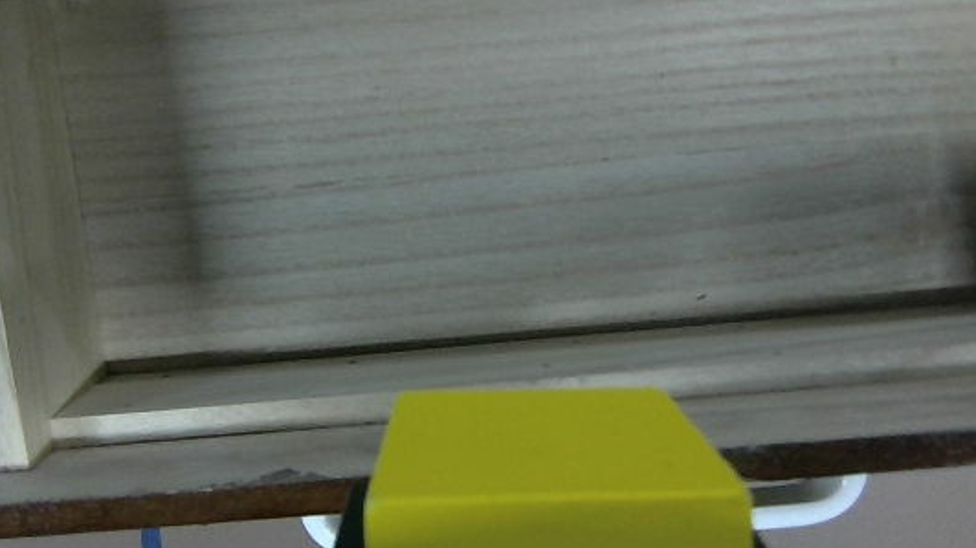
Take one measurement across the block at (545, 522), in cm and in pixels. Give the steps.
Actual size ≈ 5.1 cm
Edge pixels: (366, 522), (749, 522)
Size in pixels = 749 - 366 = 383 px
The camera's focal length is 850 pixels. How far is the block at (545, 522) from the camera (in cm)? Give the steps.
Distance from the camera = focal length × actual size / size in pixels = 850 × 5.1 / 383 = 11.3 cm
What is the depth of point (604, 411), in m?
0.142
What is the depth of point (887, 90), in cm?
26.0
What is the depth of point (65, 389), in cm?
25.3
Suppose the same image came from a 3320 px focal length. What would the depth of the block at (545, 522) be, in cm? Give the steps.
Distance from the camera = focal length × actual size / size in pixels = 3320 × 5.1 / 383 = 44.2 cm
